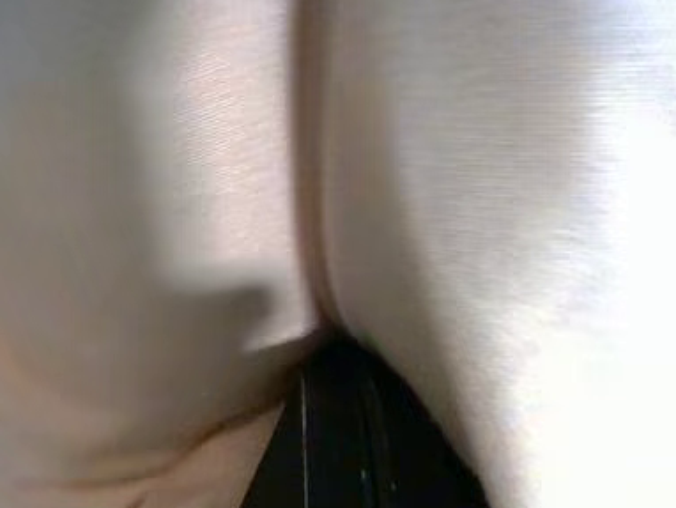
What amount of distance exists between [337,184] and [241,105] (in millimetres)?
14

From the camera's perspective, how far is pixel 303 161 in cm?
7.7

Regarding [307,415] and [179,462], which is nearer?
[307,415]

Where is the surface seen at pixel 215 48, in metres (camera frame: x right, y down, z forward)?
(-0.013, -0.021, 0.075)

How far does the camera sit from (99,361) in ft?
0.30

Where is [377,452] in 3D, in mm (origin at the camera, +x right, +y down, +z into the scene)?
(4, 19, 70)

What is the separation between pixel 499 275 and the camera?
0.230ft

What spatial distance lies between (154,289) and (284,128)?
24 mm

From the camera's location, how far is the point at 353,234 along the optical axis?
7.5cm

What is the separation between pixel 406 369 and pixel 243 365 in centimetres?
2.1

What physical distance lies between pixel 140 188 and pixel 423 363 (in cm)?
3.5

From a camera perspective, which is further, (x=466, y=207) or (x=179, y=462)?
(x=179, y=462)

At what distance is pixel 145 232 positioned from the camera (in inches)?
3.12

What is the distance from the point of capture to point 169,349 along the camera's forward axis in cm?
8.5

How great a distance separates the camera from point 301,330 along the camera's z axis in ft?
0.27

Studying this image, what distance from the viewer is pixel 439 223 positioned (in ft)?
0.23

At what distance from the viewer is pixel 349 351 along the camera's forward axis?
7.9 cm

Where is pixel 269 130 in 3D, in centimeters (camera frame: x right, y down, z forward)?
(-0.7, -1.3, 7.6)

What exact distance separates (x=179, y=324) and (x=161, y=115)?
0.080 feet
